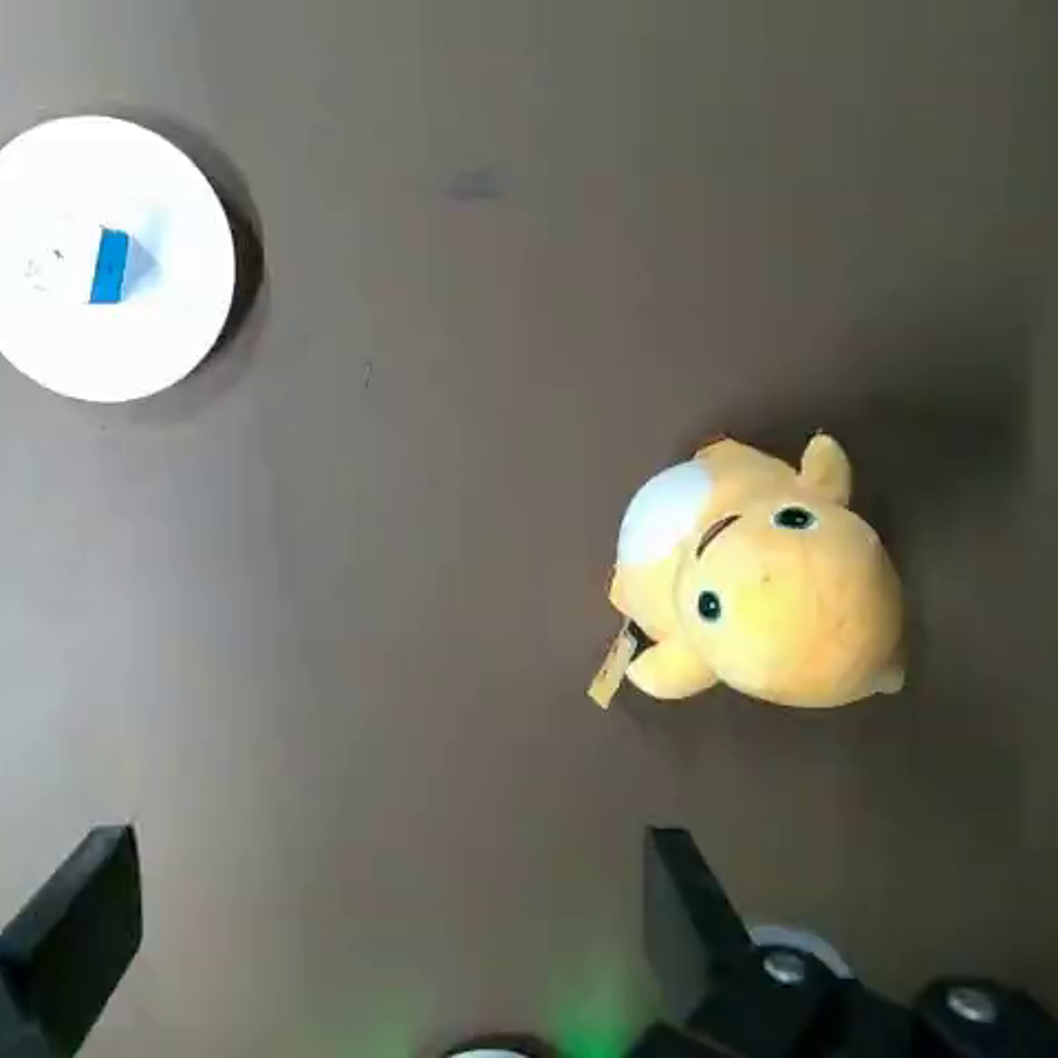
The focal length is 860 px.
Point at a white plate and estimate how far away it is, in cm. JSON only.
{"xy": [47, 331], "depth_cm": 58.6}
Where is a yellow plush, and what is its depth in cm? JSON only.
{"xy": [763, 583], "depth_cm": 40.8}
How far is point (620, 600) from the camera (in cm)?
59.5
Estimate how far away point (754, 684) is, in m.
0.427
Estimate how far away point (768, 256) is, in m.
0.586
